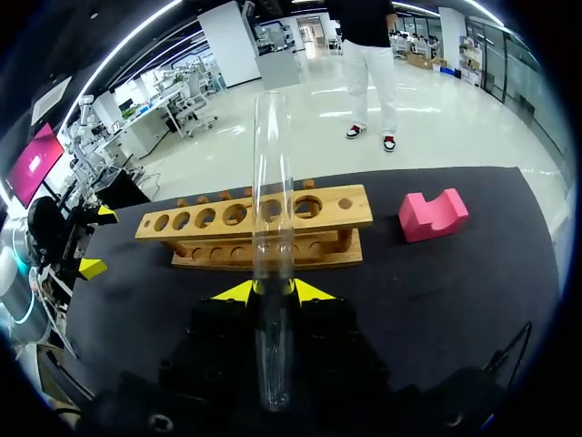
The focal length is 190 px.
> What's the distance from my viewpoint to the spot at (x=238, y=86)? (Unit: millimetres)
4022 mm
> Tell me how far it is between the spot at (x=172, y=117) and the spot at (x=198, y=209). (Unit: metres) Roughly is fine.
3.34 m
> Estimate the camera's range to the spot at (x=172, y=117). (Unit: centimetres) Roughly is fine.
257 cm
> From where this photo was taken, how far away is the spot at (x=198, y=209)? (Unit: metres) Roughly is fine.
0.17 m
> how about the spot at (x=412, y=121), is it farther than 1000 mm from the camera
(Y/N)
Y
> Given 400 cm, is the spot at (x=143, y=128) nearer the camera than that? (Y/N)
Y
